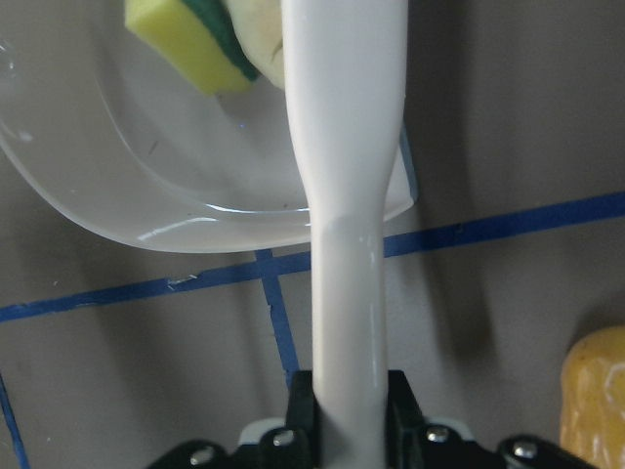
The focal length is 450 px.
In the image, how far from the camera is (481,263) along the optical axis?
0.670 feet

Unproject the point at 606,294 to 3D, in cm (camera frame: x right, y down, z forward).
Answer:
(12.3, 2.5, 19.0)

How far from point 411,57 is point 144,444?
0.914ft

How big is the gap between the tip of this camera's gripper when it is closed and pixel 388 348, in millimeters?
70

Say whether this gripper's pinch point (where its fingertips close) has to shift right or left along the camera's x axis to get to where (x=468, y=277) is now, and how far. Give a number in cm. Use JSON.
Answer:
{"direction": "right", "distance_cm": 5.8}

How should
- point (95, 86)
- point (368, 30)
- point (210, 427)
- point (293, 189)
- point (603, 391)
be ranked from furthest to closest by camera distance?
point (210, 427), point (95, 86), point (293, 189), point (603, 391), point (368, 30)

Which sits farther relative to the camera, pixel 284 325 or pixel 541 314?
pixel 284 325

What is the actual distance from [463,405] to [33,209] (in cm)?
27.9

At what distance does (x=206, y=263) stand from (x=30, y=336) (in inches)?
6.14

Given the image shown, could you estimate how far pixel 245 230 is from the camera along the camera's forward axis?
9.26 inches

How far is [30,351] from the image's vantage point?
0.31 meters

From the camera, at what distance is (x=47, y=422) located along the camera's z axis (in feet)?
1.05

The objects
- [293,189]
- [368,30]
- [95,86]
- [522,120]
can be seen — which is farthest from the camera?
[95,86]

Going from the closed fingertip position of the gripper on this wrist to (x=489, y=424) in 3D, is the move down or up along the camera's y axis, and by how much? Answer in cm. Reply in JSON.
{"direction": "down", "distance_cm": 3.2}

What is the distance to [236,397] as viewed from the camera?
26.2cm

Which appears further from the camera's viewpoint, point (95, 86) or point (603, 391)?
point (95, 86)

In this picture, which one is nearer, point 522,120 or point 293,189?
point 522,120

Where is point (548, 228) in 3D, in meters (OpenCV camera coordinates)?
(0.100, -0.003, 0.193)

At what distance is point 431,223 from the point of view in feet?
0.68

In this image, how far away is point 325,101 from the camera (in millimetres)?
133

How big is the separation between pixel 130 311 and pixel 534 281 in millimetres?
225

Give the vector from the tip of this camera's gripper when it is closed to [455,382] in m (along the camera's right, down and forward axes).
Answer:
(0.056, 0.013, 0.057)

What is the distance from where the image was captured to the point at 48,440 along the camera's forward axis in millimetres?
323

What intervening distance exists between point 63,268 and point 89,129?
97mm

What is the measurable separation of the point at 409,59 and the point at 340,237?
107 mm

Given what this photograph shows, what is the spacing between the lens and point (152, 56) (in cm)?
23.8

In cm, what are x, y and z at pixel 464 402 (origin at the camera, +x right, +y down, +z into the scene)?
(7.2, 8.0, 21.8)
